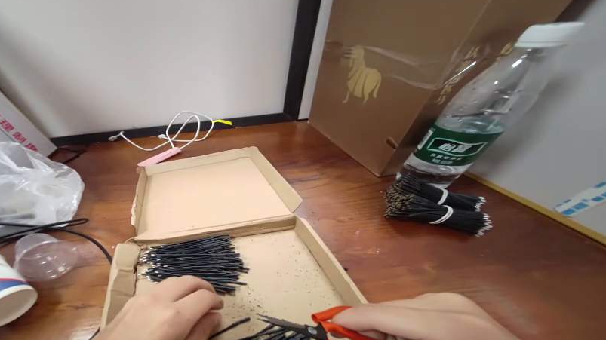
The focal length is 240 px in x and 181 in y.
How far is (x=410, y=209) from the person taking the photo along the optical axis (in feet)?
1.123

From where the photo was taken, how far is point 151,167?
0.405 metres

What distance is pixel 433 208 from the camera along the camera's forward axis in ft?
1.158

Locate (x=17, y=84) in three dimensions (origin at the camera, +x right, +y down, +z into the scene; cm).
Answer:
(-59.1, -26.7, 39.7)

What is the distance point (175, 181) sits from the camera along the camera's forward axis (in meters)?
0.368

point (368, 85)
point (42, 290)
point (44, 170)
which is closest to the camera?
point (42, 290)

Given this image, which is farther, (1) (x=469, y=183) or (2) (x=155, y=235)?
(1) (x=469, y=183)

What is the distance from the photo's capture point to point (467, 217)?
14.56 inches

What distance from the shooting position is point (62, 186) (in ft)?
0.943

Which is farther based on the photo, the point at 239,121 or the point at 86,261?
the point at 239,121

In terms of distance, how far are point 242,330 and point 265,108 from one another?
2.000 feet

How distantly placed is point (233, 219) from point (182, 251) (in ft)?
0.271

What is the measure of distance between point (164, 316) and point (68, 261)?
0.692 feet

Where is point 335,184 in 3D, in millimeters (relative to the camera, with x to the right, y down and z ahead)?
(47, 32, 436)

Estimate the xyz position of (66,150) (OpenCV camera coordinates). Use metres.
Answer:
(-0.572, -0.088, 0.472)

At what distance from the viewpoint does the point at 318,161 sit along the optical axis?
504 millimetres

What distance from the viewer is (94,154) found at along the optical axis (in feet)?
1.518

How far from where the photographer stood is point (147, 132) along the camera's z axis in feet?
1.855

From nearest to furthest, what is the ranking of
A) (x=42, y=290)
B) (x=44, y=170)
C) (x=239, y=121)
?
(x=42, y=290) → (x=44, y=170) → (x=239, y=121)

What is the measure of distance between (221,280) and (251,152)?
0.988ft

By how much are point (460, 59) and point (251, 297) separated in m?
0.382

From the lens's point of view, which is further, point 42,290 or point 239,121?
point 239,121

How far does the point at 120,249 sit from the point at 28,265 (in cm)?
11.7
